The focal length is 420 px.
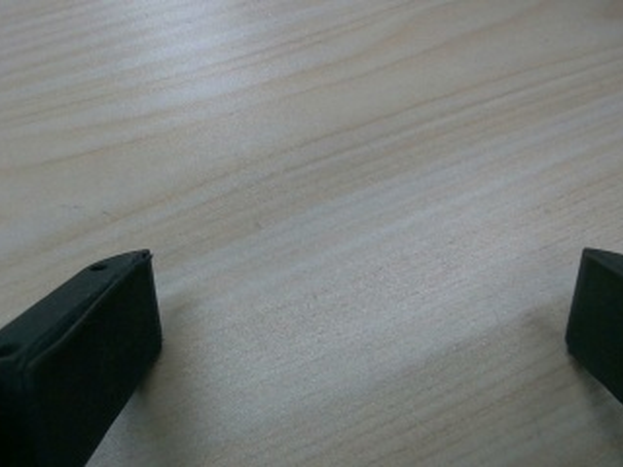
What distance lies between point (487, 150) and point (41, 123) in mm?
135

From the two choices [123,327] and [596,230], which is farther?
[596,230]

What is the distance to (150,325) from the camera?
8.4 cm

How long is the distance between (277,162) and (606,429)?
0.104 m

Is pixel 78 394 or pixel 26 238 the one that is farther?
pixel 26 238

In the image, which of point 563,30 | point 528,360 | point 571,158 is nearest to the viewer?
point 528,360

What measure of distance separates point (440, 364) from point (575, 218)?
0.055 metres

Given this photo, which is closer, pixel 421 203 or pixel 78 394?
pixel 78 394

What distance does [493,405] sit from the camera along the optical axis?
0.305 ft

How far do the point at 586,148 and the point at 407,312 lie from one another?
75 millimetres

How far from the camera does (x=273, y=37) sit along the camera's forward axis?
146 mm

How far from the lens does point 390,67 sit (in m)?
0.139

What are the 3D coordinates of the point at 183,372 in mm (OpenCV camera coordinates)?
(-29, 32, 99)

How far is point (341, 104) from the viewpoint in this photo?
0.132 m

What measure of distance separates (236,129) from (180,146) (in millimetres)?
17

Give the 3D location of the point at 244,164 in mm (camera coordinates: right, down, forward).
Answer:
(-19, -20, 123)

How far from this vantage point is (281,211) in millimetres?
116

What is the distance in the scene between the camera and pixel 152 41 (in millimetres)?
147

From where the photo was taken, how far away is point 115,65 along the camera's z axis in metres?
0.142

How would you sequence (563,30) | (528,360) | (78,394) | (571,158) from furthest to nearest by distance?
(563,30) → (571,158) → (528,360) → (78,394)

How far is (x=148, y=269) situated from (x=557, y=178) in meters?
0.109

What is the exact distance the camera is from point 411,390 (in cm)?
9.5

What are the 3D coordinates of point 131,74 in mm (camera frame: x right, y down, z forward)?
(-59, -52, 140)
